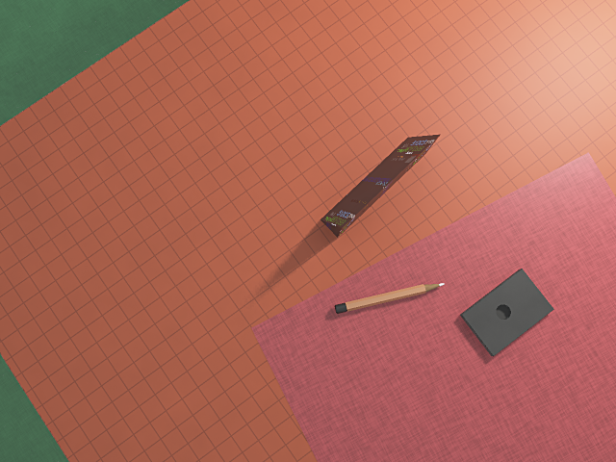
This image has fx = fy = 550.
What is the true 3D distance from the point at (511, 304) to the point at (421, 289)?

99 millimeters

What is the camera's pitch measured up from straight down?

8°

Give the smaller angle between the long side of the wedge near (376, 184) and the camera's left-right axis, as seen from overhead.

44°

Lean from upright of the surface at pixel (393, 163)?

21°

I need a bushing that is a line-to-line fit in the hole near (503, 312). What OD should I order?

16 millimeters

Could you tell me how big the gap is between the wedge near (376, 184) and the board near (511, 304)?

153 millimeters

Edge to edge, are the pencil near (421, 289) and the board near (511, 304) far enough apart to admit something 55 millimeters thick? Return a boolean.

False

